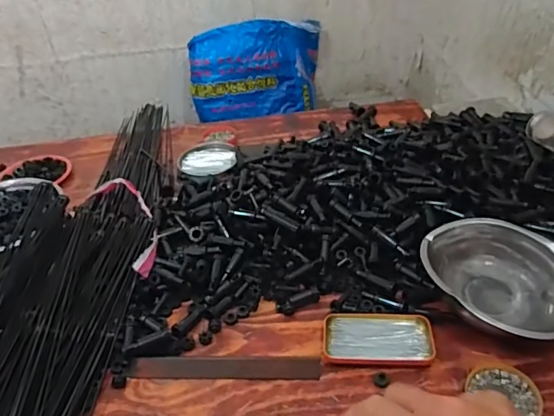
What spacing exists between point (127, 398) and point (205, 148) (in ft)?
2.004

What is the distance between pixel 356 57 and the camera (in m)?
2.073

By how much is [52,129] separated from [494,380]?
6.643ft

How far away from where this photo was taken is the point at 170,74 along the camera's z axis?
2001 mm

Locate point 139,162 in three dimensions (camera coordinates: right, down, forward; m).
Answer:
(-0.312, -0.103, 1.090)

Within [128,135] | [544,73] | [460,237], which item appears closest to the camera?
[460,237]

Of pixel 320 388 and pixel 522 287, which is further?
pixel 522 287

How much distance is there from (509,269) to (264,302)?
1.244 feet

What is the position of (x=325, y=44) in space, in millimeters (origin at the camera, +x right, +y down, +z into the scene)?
(203, -682, 2017)

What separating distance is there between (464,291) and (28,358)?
612 mm

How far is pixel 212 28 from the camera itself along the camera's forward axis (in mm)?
1807

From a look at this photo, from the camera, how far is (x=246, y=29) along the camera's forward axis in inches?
69.36

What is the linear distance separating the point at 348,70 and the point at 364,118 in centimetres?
99.0

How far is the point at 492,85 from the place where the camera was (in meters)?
1.318

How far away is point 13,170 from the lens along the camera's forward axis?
43.62 inches

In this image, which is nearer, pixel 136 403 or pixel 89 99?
pixel 136 403

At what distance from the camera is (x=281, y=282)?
0.755 meters

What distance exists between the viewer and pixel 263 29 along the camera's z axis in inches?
69.37

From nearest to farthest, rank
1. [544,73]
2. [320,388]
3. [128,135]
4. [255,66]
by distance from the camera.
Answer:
[320,388] → [544,73] → [128,135] → [255,66]

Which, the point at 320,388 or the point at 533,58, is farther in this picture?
the point at 533,58

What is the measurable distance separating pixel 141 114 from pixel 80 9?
2.407ft

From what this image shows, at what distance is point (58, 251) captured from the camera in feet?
2.478

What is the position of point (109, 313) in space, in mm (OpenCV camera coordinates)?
(-246, 154, 708)
